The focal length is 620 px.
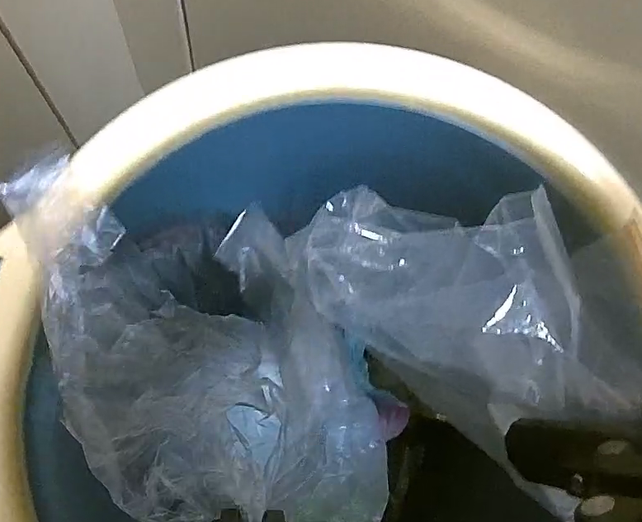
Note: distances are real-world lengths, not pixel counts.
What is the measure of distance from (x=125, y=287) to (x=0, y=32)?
0.455 feet

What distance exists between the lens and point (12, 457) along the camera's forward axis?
0.19 m

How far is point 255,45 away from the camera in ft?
1.04

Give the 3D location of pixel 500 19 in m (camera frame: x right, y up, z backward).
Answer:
(0.074, 0.100, -0.232)

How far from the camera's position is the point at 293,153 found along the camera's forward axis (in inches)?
10.73

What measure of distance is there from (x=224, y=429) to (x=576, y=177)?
179 millimetres

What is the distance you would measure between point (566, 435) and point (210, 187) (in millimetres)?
179

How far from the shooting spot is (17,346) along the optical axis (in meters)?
0.20

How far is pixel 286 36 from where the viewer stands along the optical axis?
0.993ft

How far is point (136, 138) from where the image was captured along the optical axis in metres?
0.22

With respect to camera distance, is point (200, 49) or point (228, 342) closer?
point (228, 342)

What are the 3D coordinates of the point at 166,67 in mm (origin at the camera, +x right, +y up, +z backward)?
(-94, 126, -371)

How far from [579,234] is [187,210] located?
170 mm

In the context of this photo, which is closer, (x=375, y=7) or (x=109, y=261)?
(x=109, y=261)

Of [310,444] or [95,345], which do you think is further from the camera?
[95,345]

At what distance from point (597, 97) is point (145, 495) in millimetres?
236

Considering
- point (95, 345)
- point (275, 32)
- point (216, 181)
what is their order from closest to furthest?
point (95, 345) → point (216, 181) → point (275, 32)

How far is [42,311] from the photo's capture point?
19.9 centimetres

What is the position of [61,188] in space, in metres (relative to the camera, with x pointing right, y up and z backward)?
(-0.091, 0.028, -0.206)

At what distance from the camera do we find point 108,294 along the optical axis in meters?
0.20

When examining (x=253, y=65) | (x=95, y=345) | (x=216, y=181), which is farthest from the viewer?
(x=216, y=181)

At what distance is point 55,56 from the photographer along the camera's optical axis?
28.7 cm

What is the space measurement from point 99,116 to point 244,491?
29.0cm
